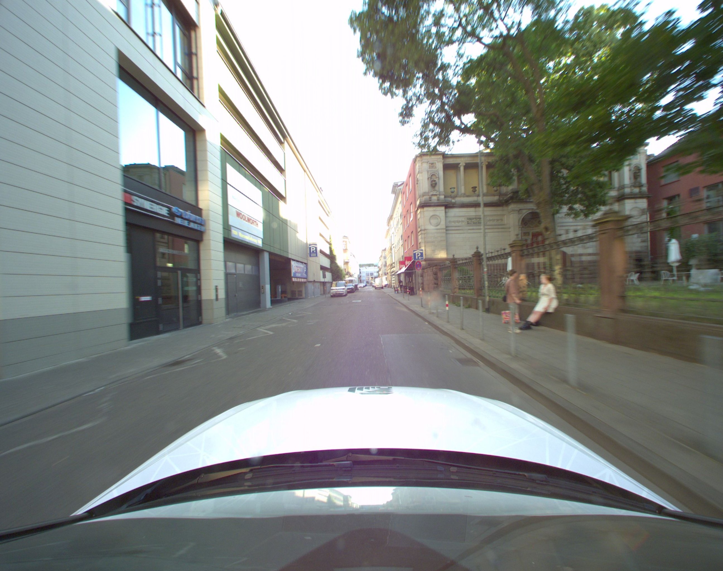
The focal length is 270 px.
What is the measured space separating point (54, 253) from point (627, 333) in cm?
1181

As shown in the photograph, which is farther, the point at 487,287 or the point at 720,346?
the point at 487,287

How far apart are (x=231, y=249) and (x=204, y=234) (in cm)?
350

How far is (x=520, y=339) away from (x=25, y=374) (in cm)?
1014

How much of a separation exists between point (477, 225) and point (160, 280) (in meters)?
23.7

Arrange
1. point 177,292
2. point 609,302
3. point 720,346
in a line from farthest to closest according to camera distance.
point 177,292, point 609,302, point 720,346

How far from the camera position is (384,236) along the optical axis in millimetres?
71094

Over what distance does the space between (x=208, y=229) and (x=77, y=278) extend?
582 cm

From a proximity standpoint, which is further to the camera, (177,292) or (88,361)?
(177,292)

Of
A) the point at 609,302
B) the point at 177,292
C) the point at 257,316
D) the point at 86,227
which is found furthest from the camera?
the point at 257,316

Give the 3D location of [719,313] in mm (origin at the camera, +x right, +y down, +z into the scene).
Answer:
(5653, 469, 4337)

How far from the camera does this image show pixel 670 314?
4719mm

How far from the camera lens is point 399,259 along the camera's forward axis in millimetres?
41887

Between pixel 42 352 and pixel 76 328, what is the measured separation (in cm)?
74

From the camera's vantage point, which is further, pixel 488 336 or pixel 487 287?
pixel 487 287

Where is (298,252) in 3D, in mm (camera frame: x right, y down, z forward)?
(-6828, -3137, 27161)

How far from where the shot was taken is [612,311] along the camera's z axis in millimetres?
5407

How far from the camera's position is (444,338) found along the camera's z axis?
7.24 metres

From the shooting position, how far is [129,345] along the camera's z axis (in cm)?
760

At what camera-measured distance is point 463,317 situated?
9.92 m

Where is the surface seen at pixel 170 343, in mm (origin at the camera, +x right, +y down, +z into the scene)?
(-5748, 1723, 7919)

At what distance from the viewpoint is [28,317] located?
17.7 feet

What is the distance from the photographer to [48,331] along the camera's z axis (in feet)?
18.8
